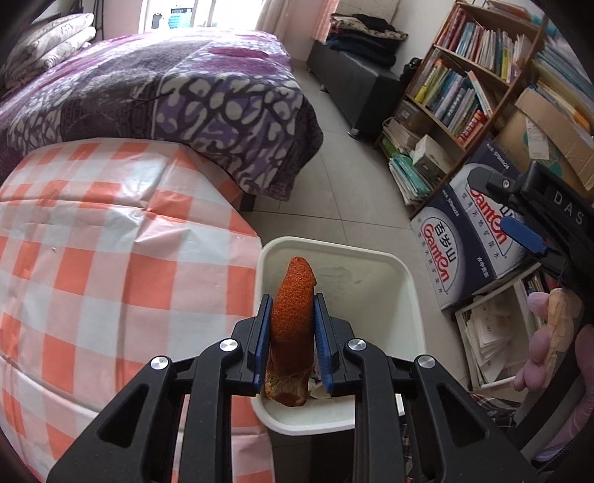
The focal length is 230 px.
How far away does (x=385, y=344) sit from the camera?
318mm

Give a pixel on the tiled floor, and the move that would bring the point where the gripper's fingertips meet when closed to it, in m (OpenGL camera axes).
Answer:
(345, 193), offset (0.189, 0.223, -0.662)

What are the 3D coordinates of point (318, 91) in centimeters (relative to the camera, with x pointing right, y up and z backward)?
(19.5, 116.2, -142.7)

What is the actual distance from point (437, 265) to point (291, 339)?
74.9 centimetres

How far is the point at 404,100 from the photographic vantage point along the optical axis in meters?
0.802

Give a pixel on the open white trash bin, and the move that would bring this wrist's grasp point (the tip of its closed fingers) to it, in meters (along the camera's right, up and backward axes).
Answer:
(404, 297), offset (0.165, -0.040, -0.171)

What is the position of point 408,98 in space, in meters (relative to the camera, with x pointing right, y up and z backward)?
(0.538, 0.685, -0.799)

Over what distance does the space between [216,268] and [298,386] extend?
0.547 feet

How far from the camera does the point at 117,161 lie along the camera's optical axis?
0.267 m

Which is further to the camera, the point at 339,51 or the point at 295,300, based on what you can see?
the point at 339,51

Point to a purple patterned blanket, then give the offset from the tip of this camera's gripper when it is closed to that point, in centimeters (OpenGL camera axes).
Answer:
[178,93], offset (-20.6, 31.2, -17.7)

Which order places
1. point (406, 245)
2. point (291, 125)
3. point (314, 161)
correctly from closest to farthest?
point (291, 125), point (406, 245), point (314, 161)

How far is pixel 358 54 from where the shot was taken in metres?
1.067

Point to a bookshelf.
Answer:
(463, 86)

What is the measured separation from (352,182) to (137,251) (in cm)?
79.4

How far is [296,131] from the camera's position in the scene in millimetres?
421

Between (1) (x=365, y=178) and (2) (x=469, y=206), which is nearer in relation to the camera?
(2) (x=469, y=206)

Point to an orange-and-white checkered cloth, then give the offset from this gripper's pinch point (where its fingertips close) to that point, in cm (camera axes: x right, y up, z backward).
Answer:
(111, 242), offset (-20.9, 4.0, -7.3)

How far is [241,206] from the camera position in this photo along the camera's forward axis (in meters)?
0.599

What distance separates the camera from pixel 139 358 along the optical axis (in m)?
0.161

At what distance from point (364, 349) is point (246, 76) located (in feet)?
1.527

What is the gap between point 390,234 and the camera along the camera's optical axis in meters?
0.750
